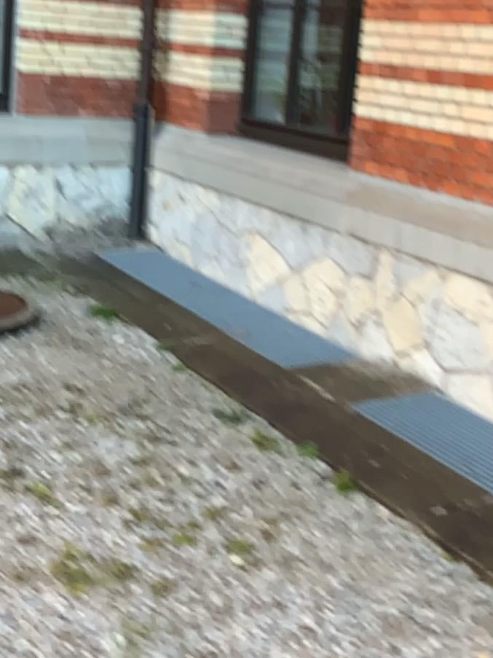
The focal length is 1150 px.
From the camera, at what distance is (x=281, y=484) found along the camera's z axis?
13.6 ft

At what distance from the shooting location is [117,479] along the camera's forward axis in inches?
161

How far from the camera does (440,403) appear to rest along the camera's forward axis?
4988 millimetres

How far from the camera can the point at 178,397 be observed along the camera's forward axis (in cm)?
504

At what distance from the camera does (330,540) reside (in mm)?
3748
